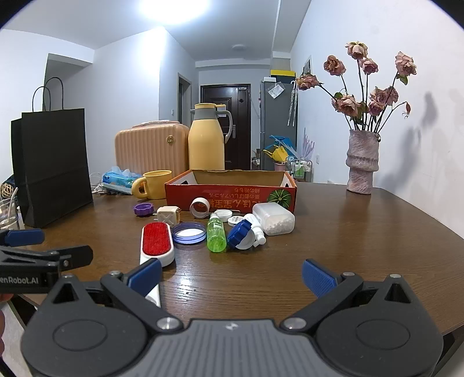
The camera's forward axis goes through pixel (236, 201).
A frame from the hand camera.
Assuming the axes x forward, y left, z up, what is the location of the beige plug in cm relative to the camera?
44.1, 13.5, -1.5

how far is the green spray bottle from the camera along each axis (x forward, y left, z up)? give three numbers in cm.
35.3, 2.7, -4.5

